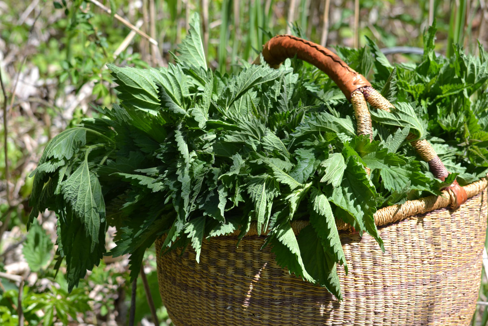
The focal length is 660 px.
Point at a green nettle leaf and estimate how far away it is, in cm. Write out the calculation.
Location: (357, 198)
Endpoints: (346, 161), (382, 250)
Size in the image = √((382 - 346)² + (250 - 161)²) = 96 px
Real size ≈ 9.2 cm
Distance from the camera = focal length × real size / size in the image = 660 × 9.2 / 96 = 63.2 cm
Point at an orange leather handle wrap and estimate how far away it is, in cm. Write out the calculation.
Location: (315, 58)
Endpoints: (268, 41), (370, 85)
Size in the image = √((370 - 268)² + (85 - 41)²) = 111 px
Real size ≈ 12.1 cm
Distance from the camera = focal length × real size / size in the image = 660 × 12.1 / 111 = 71.9 cm
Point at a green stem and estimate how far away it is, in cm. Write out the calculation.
Location: (95, 133)
Endpoints: (75, 127), (114, 142)
Size in the image = √((114 - 75)² + (142 - 127)²) = 42 px
Real size ≈ 4.6 cm
Distance from the camera = focal length × real size / size in the image = 660 × 4.6 / 42 = 72.3 cm
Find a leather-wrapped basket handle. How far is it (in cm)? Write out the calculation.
Location: (354, 96)
Endpoints: (275, 36), (467, 197)
Size in the image = √((467 - 275)² + (197 - 36)²) = 251 px
Real size ≈ 26.6 cm
Distance from the camera = focal length × real size / size in the image = 660 × 26.6 / 251 = 69.9 cm
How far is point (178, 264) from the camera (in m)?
0.718
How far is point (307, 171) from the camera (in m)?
0.647
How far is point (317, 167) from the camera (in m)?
0.652
